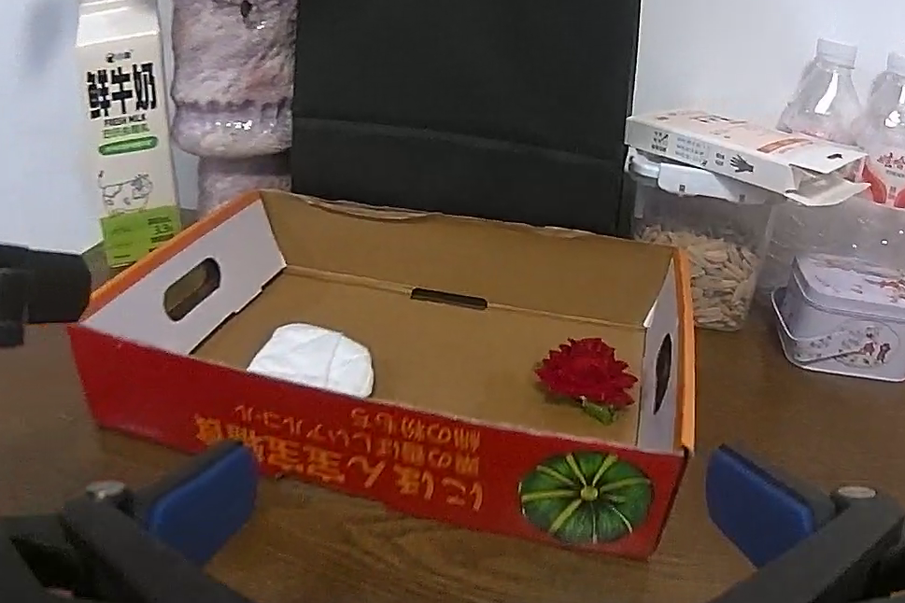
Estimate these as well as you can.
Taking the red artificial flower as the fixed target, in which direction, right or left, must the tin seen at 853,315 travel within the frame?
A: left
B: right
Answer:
A
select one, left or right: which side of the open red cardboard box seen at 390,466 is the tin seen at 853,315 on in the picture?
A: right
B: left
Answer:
A
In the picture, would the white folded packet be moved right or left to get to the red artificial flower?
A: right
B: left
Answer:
A
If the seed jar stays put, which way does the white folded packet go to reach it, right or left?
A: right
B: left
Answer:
A
